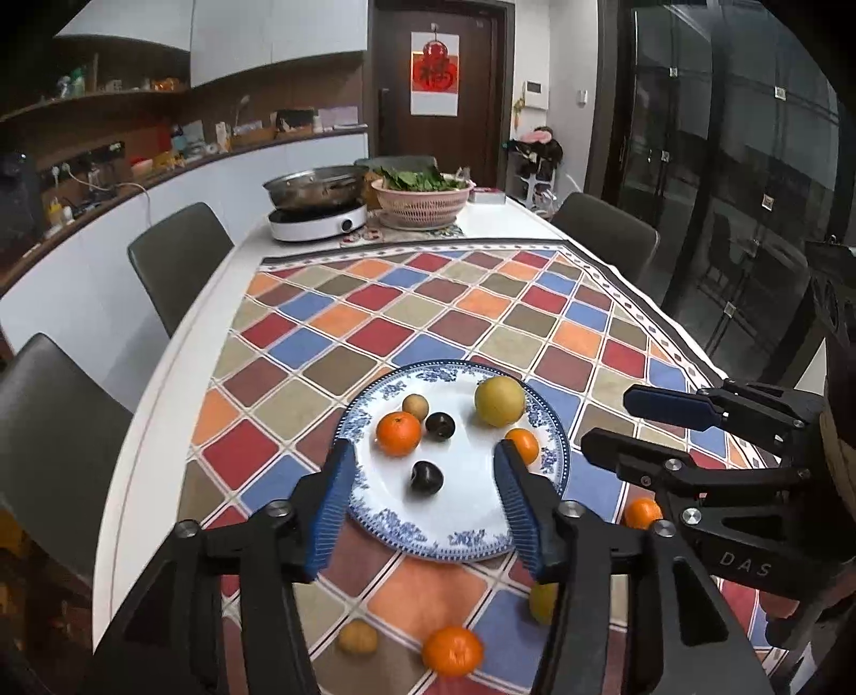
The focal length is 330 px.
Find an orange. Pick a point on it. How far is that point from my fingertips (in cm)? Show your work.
Where the fingertips would meet: at (423, 449), depth ~ 13.1 cm
Orange: at (399, 430), depth ~ 27.7 cm
Ahead = object depth - fingertip depth = 27.7 - 13.1 = 14.6 cm
Right of the fingertips ~ -2.1 cm
Down from the fingertips ~ 2.2 cm
Straight-line distance = sqrt(ahead**2 + right**2 + down**2) = sqrt(14.6**2 + (-2.1)**2 + 2.2**2) = 14.9 cm
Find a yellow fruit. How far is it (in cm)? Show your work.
Location: (501, 399)
Edges: (474, 401), (525, 401)
Size in the image = 525 - 474 = 51 px
True size ~ 4.7 cm
Depth = focal length * true size / size in the image = 330 * 4.7 / 51 = 30.4 cm
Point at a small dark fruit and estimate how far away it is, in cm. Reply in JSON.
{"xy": [426, 479], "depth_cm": 24.9}
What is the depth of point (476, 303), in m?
0.488
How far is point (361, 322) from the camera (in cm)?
45.1
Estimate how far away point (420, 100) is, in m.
1.700
